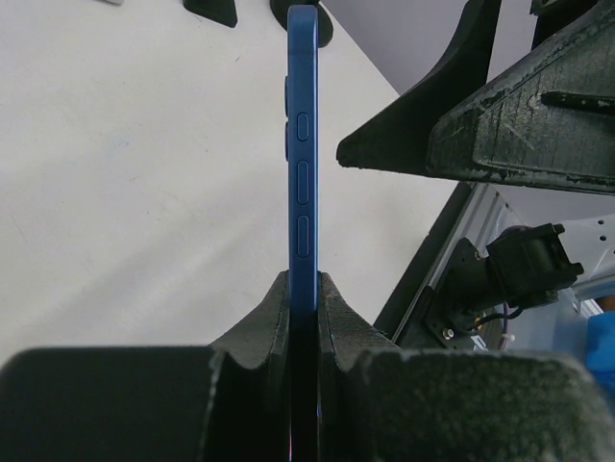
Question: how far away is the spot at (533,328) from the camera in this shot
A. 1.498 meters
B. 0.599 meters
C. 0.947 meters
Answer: B.

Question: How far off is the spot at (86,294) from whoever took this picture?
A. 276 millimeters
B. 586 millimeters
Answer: A.

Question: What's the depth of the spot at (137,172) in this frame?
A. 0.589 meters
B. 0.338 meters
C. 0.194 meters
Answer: B.

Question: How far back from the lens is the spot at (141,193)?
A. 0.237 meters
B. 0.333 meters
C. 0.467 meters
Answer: B.

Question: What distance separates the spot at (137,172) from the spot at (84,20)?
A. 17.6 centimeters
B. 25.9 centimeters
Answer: A.

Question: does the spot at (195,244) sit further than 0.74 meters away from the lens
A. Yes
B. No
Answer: B.

